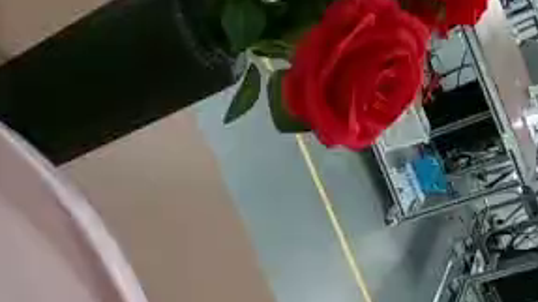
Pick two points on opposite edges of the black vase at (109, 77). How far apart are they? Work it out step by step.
True size: about 8.9 cm
Endpoints: (81, 20), (135, 129)
Apparent size = sqrt((135 - 81)^2 + (129 - 20)^2) = 122 px
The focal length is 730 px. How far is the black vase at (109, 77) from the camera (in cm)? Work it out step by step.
Distance from the camera = focal length * true size / apparent size = 730 * 8.9 / 122 = 53.3 cm
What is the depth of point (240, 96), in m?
0.509
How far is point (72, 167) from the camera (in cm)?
63.8
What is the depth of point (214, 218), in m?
0.813
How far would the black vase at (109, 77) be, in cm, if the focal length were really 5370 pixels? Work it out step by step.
Distance from the camera = focal length * true size / apparent size = 5370 * 8.9 / 122 = 391.7 cm
